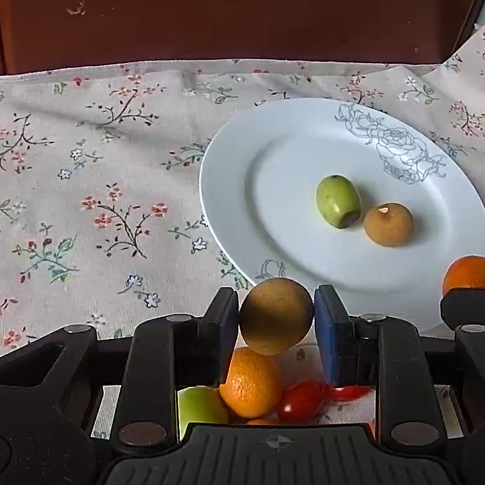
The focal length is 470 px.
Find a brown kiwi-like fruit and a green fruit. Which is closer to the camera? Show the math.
Brown kiwi-like fruit: pixel (275, 314), depth ≈ 14.5 cm
Green fruit: pixel (199, 407), depth ≈ 18.2 cm
Comparison: 14.5 < 18.2
Answer: brown kiwi-like fruit
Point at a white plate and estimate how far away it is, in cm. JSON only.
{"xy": [279, 242], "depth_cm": 27.8}
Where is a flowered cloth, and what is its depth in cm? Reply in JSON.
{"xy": [29, 191], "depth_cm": 27.0}
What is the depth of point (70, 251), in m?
0.247
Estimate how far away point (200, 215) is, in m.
0.286
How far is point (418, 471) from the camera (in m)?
0.051
